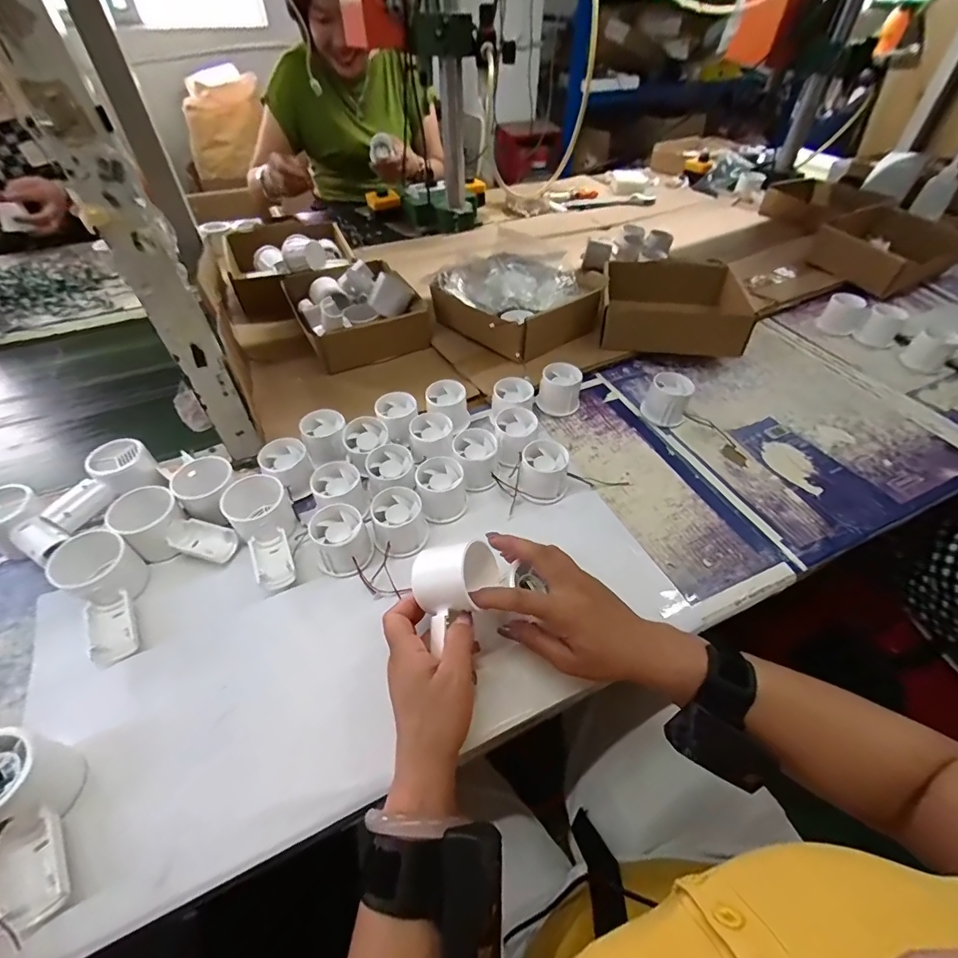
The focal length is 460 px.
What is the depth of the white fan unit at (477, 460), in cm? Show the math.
Edge pixels: (475, 427), (475, 492)
Actual span ≈ 7.6 cm
Apparent span = 492 − 427 = 65 px
Distance = focal length × actual span ÷ apparent span = 460 × 7.6 ÷ 65 = 53.8 cm
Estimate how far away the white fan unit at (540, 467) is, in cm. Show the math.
Edge pixels: (543, 438), (543, 504)
Actual span ≈ 7.4 cm
Apparent span = 504 − 438 = 66 px
Distance = focal length × actual span ÷ apparent span = 460 × 7.4 ÷ 66 = 51.6 cm
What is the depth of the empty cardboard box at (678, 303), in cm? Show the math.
Edge pixels: (604, 308), (756, 318)
Actual span ≈ 24.5 cm
Apparent span = √((756 − 604)² + (318 − 308)²) = 152 px
Distance = focal length × actual span ÷ apparent span = 460 × 24.5 ÷ 152 = 74.1 cm
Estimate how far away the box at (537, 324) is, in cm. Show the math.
Edge pixels: (429, 285), (594, 328)
Actual span ≈ 27.5 cm
Apparent span = √((594 − 429)² + (328 − 285)²) = 171 px
Distance = focal length × actual span ÷ apparent span = 460 × 27.5 ÷ 171 = 74.0 cm
